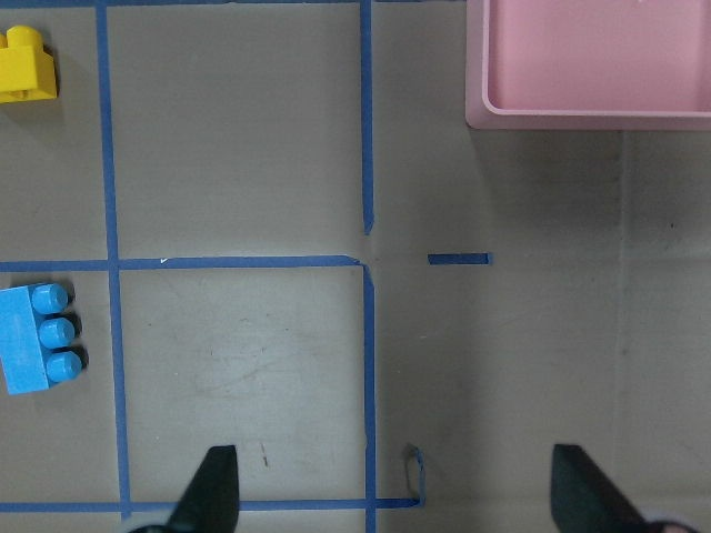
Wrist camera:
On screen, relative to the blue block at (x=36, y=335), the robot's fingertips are lower.
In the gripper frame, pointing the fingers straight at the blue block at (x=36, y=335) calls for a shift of 302 millimeters left and 36 millimeters down.
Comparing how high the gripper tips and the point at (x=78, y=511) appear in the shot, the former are higher.
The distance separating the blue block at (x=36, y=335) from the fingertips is 423 millimeters.
